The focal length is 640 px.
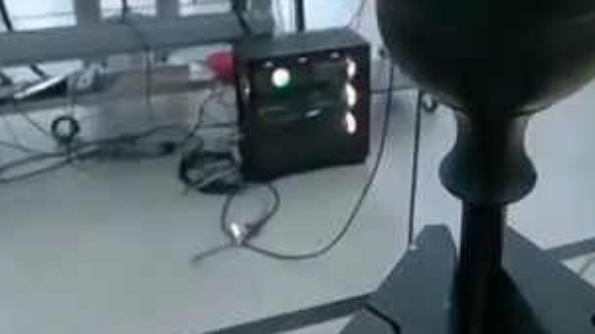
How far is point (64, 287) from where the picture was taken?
191.7 cm

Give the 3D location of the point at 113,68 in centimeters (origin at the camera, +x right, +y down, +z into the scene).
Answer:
(-71.8, -39.7, 267.5)

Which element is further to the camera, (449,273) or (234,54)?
(234,54)

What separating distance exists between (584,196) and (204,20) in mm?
1562

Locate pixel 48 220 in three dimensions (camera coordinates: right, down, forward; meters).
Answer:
(-0.794, 0.170, 2.233)

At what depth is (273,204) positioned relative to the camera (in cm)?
223.5

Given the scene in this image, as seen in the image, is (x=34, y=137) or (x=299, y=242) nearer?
(x=299, y=242)

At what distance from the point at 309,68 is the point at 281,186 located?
1.424ft

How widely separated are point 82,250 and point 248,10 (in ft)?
3.48

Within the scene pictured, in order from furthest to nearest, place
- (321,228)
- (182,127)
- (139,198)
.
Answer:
1. (182,127)
2. (139,198)
3. (321,228)

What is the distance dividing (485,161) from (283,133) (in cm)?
228.6

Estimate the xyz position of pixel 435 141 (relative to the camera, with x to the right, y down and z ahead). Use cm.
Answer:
(56.3, -10.4, 254.6)

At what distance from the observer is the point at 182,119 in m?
2.83

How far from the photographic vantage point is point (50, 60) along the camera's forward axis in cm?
239.9

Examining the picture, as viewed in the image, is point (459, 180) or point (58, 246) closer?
point (459, 180)

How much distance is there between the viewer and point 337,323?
1688 millimetres

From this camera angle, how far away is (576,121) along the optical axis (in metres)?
2.62

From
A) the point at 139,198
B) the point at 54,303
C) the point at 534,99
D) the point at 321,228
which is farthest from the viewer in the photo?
the point at 139,198

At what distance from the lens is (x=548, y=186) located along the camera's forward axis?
7.089 feet

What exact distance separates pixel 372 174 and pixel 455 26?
7.568 feet

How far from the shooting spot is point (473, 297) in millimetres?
89

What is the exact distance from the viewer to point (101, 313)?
71.13 inches

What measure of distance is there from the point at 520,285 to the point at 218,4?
3133 millimetres
